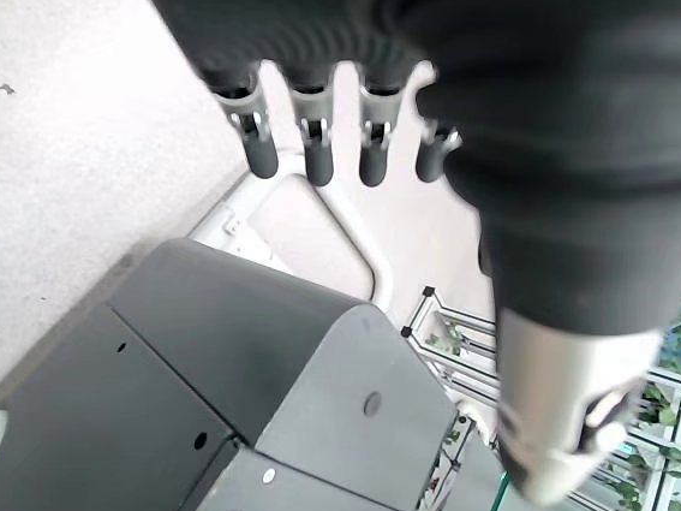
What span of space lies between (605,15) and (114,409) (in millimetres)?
427

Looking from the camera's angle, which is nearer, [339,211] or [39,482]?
[39,482]

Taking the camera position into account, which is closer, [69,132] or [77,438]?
[77,438]

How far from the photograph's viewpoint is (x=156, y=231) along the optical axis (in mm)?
645

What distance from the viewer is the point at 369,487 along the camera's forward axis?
0.350 meters

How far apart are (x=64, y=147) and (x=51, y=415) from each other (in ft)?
1.160

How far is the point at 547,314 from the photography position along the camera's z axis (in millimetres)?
57

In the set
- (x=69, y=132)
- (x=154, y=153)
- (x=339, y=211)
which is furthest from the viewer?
(x=339, y=211)

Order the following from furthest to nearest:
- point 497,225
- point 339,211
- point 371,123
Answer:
point 339,211 > point 371,123 > point 497,225

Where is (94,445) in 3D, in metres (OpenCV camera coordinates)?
(-0.217, 0.168, 0.329)

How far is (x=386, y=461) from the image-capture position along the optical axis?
36.7 cm

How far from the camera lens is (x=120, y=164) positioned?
0.595m

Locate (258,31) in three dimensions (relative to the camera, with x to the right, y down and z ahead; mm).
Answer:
(-15, -43, 77)

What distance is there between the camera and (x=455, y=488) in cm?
49.3

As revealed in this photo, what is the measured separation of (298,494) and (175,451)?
0.331 ft

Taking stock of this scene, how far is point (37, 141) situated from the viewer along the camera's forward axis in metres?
0.521

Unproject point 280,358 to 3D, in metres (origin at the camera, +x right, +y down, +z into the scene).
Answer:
(-0.048, 0.083, 0.300)

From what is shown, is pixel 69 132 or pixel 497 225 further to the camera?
pixel 69 132

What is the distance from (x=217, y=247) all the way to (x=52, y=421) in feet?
1.227

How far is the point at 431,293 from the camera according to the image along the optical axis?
1.326 metres

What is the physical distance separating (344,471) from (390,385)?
91mm

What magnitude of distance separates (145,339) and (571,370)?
0.436m

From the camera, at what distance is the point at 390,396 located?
368 mm
